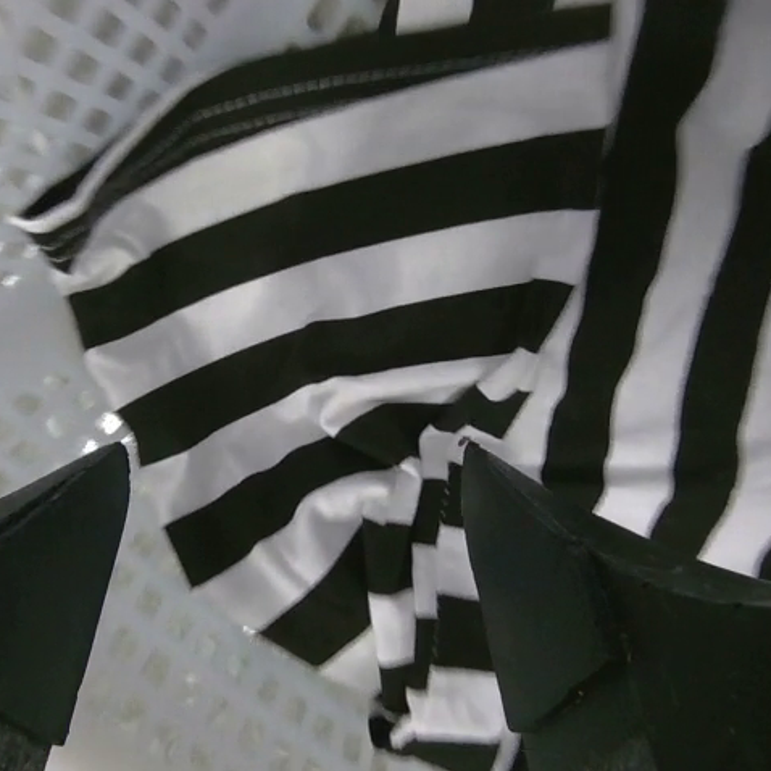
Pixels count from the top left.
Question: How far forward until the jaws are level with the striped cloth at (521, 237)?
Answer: Close to 6.7 cm.

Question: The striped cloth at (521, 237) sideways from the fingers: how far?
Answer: Probably 6.4 cm right.

